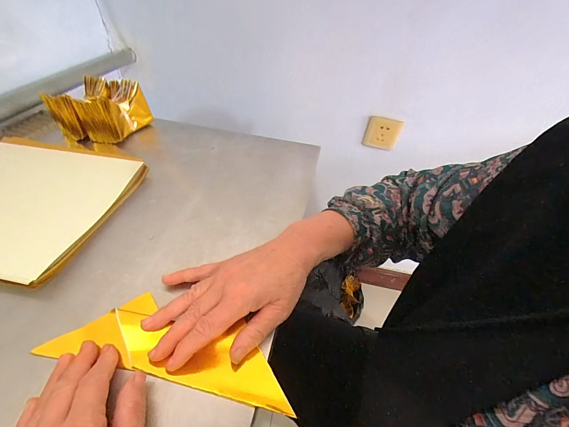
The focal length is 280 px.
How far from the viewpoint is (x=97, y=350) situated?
25.7 cm

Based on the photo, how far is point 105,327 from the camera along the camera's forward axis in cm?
27.2

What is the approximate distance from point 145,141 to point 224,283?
375mm

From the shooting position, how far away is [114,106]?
0.47 metres

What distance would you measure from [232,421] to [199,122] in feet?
2.52

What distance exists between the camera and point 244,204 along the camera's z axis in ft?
1.38

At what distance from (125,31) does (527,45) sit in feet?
3.04

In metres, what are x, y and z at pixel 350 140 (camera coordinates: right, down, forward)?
(0.190, -0.210, 0.803)

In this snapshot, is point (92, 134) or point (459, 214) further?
point (92, 134)

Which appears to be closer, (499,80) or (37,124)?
(37,124)

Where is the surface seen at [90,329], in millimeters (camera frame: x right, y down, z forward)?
(-185, 111, 269)

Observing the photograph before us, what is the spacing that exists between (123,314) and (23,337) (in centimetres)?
9.5

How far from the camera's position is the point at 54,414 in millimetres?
193

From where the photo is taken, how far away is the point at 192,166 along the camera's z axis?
18.69 inches

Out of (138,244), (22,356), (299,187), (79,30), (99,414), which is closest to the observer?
(99,414)

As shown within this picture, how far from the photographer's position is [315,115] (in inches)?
27.82

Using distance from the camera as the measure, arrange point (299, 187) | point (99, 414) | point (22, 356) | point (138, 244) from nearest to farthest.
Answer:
point (99, 414), point (22, 356), point (138, 244), point (299, 187)

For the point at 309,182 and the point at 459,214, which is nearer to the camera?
the point at 459,214

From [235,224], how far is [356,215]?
16.3cm

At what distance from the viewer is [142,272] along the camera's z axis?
32.6 centimetres

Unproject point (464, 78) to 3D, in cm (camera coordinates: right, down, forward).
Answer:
(41.7, -31.3, 64.9)

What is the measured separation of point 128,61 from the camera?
74.3 centimetres

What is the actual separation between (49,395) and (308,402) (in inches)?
13.73
